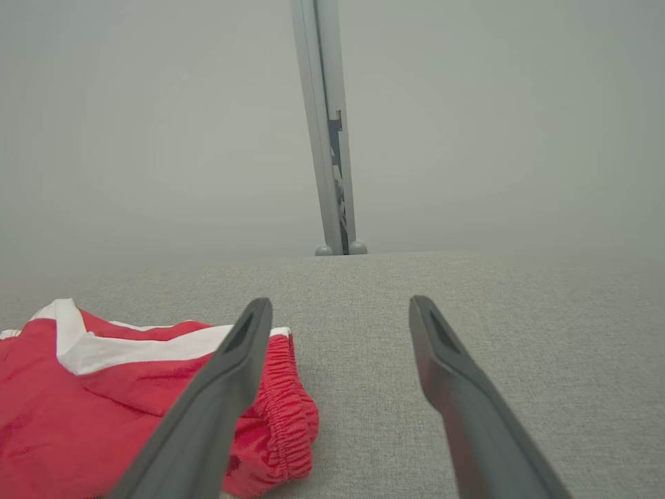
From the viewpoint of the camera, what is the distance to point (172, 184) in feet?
2.347

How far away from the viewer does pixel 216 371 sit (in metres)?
0.074

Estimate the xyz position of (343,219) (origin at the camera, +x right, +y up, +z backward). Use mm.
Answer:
(21, 63, -733)

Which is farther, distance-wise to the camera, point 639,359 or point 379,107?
point 379,107

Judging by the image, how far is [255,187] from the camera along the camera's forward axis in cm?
70.1

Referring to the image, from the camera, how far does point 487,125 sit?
609 millimetres

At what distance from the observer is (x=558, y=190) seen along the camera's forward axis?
0.644 m

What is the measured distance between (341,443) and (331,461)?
0.012m

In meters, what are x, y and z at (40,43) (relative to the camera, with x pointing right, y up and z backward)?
(-0.517, 0.366, -0.612)

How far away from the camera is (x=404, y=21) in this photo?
0.555 meters

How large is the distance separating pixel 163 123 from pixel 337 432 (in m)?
0.658

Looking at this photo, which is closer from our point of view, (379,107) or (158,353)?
(158,353)

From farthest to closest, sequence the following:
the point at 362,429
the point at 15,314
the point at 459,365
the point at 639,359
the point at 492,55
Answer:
the point at 492,55 → the point at 15,314 → the point at 639,359 → the point at 362,429 → the point at 459,365

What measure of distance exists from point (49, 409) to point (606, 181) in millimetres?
839

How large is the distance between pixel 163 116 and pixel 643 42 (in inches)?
31.91

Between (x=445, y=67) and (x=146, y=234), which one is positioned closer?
(x=445, y=67)

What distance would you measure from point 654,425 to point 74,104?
913 mm

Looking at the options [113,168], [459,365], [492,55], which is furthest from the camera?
[113,168]

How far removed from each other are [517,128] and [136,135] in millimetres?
703

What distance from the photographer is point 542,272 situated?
0.358 meters

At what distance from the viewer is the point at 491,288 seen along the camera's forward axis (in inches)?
13.23

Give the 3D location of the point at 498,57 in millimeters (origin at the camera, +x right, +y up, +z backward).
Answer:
(264, 307, -560)

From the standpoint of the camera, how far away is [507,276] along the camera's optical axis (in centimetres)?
35.5
